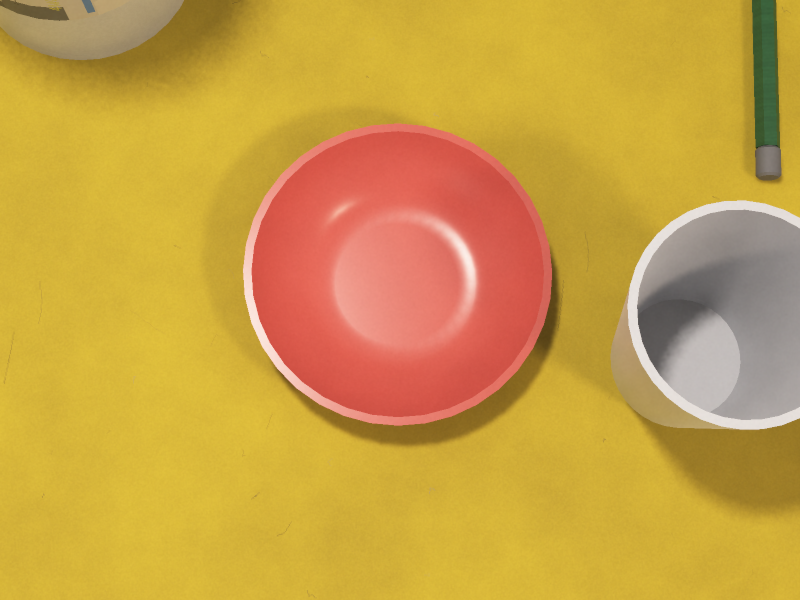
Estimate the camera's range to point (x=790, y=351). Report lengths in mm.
496 mm.
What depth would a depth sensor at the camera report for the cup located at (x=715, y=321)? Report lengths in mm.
544 mm.
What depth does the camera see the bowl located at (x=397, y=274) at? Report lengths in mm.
544 mm.
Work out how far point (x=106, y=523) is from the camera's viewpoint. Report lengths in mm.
527 mm.
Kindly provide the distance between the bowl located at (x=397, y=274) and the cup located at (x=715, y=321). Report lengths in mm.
121 mm.
